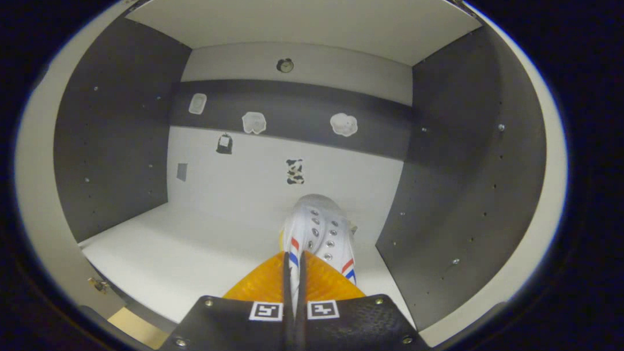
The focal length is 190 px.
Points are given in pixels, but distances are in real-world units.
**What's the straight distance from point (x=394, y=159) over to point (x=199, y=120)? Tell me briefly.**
About 40 centimeters apart.

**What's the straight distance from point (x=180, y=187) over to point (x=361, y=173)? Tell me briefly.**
About 40 centimeters apart.

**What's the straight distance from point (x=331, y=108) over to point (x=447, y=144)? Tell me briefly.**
About 21 centimeters apart.

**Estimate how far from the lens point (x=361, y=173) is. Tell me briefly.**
Around 34 centimeters.

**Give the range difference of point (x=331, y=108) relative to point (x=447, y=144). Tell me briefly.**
About 12 centimeters further away.

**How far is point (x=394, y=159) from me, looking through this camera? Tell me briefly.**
Point (x=394, y=159) sits about 33 centimeters away.

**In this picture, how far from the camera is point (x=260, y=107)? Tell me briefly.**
I'd estimate 31 centimeters.

